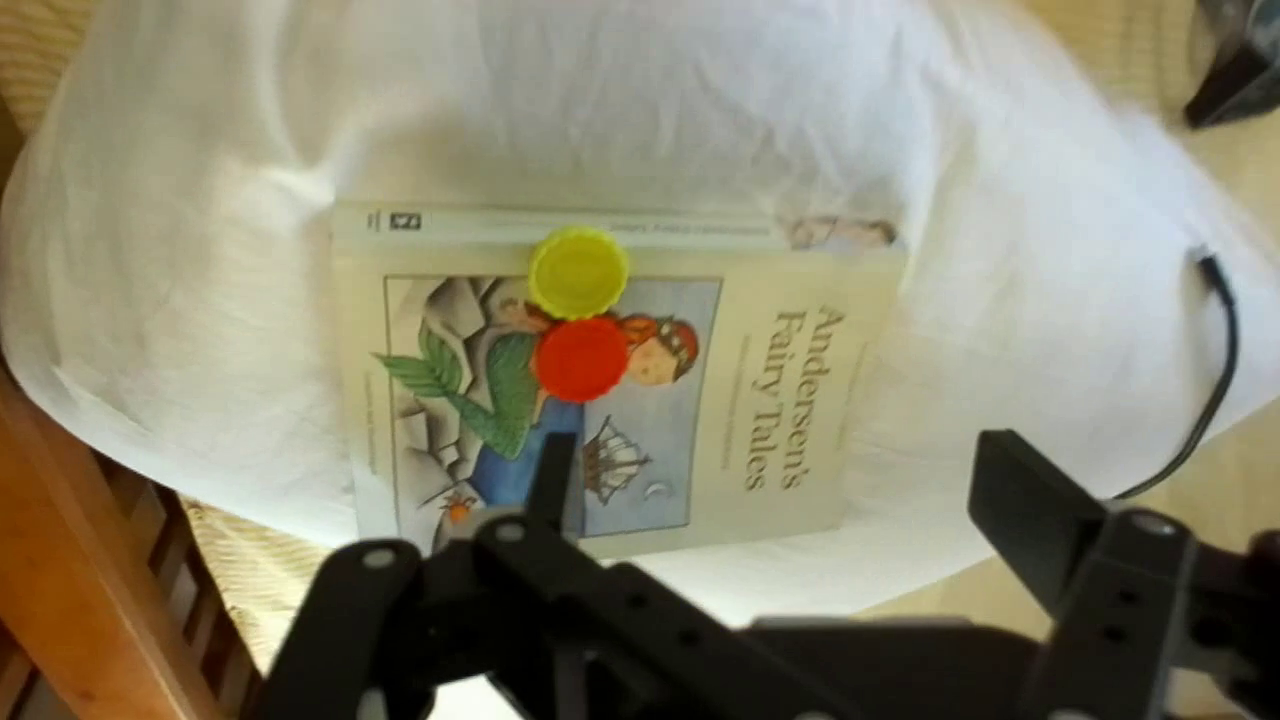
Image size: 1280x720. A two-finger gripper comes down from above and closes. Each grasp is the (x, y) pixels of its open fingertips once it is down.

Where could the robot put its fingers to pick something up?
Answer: [[502, 311], [648, 228]]

